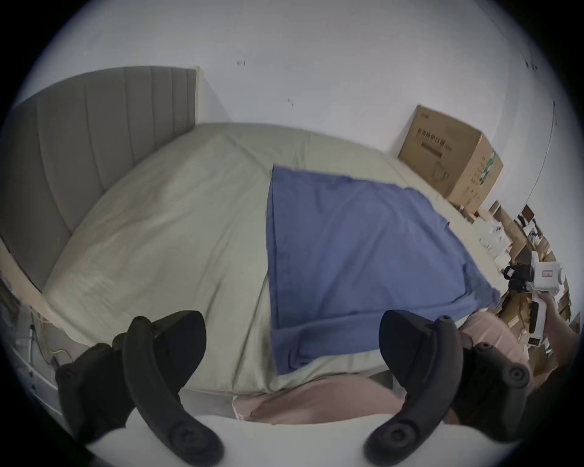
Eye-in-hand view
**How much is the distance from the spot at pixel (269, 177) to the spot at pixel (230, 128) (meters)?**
about 0.591 m

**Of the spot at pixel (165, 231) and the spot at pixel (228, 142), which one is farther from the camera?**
the spot at pixel (228, 142)

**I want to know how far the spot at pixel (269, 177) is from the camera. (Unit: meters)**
about 0.418 m

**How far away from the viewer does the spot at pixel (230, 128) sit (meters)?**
about 0.755 m

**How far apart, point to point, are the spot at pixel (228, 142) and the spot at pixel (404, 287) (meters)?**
about 0.707 m

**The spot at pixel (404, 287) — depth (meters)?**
about 0.257 m

